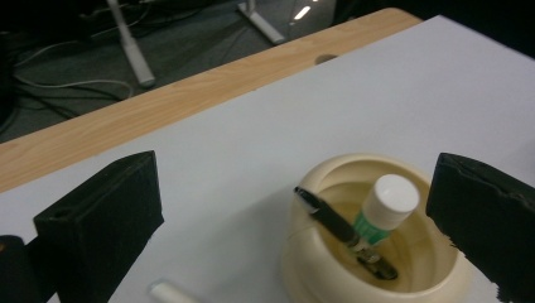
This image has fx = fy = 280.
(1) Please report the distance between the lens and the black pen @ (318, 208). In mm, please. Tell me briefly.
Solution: The black pen @ (318, 208) has a depth from the camera of 138 millimetres.
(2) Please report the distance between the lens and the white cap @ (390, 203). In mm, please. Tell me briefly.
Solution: The white cap @ (390, 203) has a depth from the camera of 154 millimetres.
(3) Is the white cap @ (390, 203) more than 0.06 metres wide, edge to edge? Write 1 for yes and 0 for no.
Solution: 0
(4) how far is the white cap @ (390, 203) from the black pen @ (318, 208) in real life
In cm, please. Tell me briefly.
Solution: The black pen @ (318, 208) and the white cap @ (390, 203) are 4.7 centimetres apart.
